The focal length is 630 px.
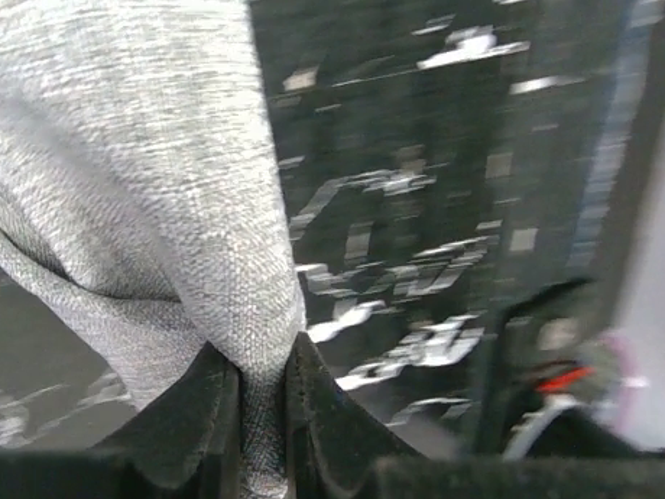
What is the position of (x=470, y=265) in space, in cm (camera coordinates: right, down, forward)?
(6.0, 0.7, 28.0)

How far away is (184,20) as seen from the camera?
0.100 m

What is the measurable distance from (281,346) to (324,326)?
0.123 metres

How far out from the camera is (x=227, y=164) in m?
0.107

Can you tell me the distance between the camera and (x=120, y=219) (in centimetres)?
11.0

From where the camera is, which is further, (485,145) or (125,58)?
(485,145)

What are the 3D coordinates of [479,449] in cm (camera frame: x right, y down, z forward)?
(8.3, 11.4, 36.1)

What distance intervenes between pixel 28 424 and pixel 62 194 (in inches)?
3.99

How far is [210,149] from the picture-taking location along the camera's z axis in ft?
0.345

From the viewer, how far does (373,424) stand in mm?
89

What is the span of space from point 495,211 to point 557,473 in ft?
0.816

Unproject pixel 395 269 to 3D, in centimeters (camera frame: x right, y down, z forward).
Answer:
(2.4, 0.8, 25.0)

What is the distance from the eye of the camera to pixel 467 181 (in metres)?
0.255

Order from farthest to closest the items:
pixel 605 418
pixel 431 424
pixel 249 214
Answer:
pixel 605 418, pixel 431 424, pixel 249 214

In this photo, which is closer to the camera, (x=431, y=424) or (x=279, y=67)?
(x=279, y=67)

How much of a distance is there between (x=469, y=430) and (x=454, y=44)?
0.697 ft

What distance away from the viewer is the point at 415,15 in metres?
0.204

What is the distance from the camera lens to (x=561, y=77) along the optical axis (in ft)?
0.864

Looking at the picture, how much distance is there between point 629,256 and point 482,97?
0.183 meters

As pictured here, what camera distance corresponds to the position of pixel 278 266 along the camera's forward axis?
0.115m

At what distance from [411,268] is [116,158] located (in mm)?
171

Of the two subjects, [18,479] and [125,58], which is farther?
[125,58]

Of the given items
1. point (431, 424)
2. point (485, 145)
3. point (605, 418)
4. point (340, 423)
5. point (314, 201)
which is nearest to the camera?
point (340, 423)
